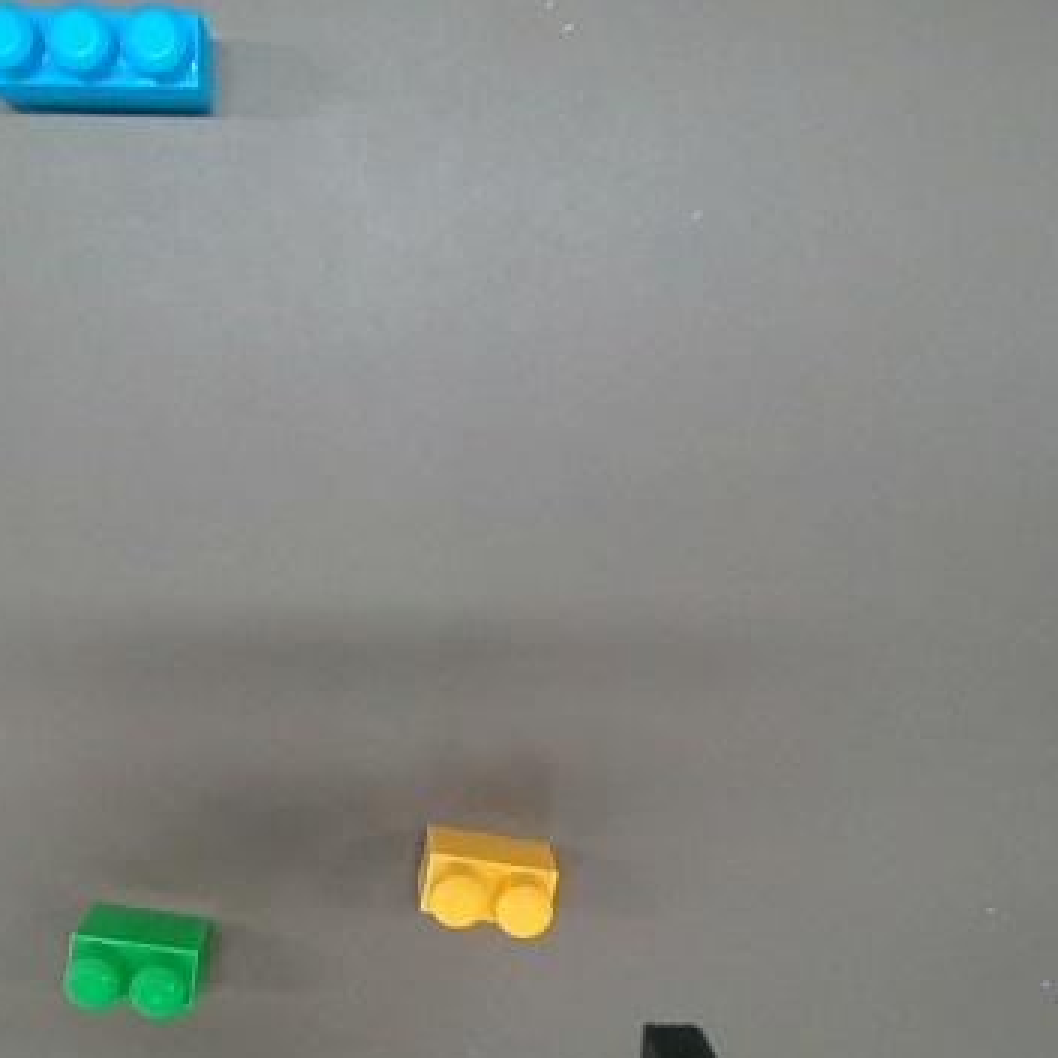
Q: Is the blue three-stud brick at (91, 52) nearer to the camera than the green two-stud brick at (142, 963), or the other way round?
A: the blue three-stud brick
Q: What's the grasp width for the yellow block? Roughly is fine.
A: 4 cm
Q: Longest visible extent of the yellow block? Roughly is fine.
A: 7 cm
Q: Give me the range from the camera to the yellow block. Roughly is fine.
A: 56 cm
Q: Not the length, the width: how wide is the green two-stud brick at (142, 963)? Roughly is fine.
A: 7 cm
